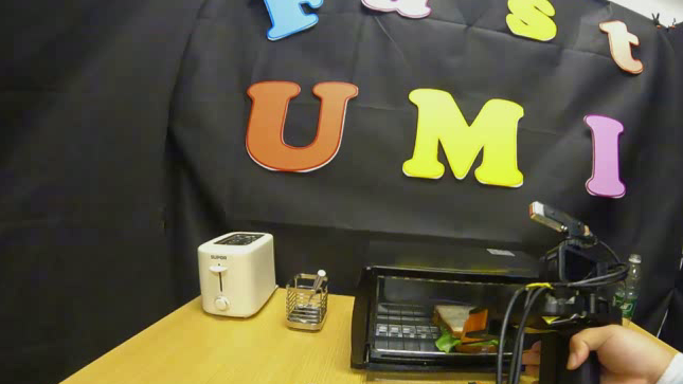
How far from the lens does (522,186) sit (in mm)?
820

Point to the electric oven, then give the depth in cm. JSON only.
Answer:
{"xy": [446, 311], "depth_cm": 47.9}

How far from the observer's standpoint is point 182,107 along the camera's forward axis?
0.876 metres

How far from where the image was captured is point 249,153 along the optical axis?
890mm

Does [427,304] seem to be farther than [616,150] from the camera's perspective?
No

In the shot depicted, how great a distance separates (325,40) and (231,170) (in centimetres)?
49.9

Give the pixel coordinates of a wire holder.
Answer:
(306, 300)

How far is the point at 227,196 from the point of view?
34.71 inches

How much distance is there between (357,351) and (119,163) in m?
0.743

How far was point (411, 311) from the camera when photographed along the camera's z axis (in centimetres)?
57.5

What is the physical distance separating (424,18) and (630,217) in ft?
3.067

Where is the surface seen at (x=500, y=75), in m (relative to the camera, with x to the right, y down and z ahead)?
(0.444, -0.412, 0.871)

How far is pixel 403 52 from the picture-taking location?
0.897 metres

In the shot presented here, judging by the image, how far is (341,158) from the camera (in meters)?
0.874

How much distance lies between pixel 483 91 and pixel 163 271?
107.0cm

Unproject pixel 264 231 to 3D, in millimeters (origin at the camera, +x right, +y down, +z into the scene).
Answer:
(-204, 110, 867)

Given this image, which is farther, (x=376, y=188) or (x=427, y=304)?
(x=376, y=188)

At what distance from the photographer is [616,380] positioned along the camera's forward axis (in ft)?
0.562
